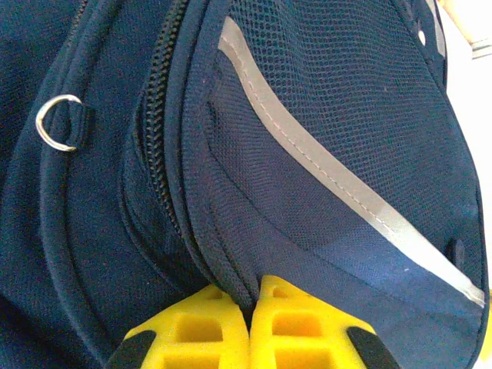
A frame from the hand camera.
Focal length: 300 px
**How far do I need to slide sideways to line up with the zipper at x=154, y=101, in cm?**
About 2.3 centimeters to the left.

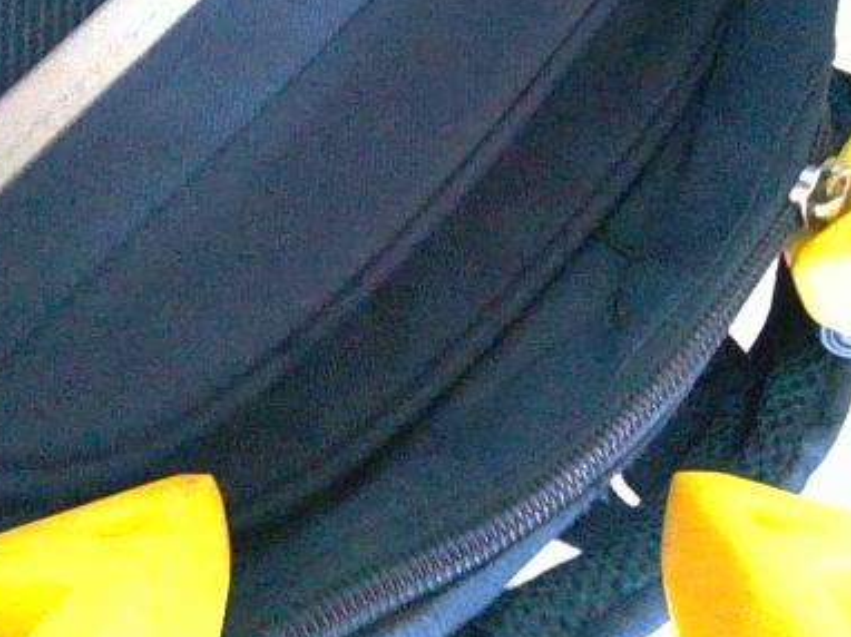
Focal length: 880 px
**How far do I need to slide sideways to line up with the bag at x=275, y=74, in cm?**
About 2.7 centimeters to the left.

